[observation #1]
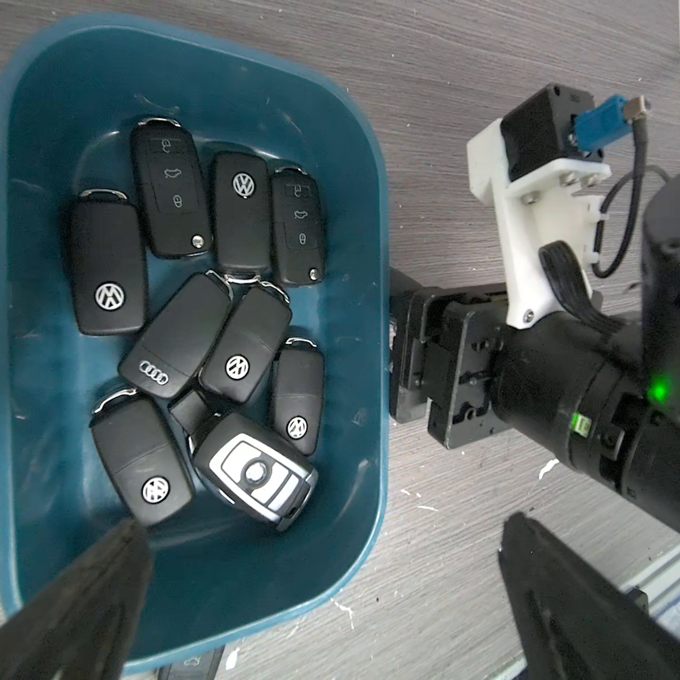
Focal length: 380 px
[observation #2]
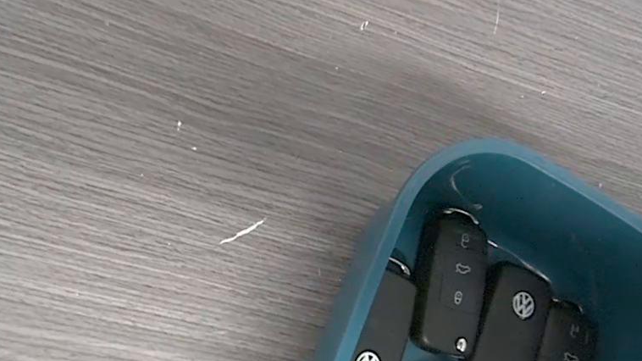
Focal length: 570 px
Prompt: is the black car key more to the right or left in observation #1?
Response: left

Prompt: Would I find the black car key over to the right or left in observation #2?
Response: right

